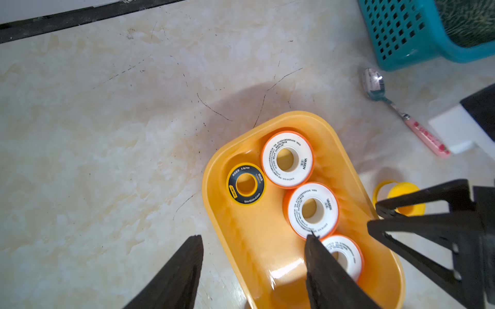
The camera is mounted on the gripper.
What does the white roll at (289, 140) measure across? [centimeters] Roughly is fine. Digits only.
7
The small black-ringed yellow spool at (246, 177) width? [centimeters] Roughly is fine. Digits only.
5
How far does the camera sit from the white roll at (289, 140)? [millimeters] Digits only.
230
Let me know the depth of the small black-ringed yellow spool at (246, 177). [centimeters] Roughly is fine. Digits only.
23
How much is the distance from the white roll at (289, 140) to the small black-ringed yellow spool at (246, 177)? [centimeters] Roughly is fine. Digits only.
7
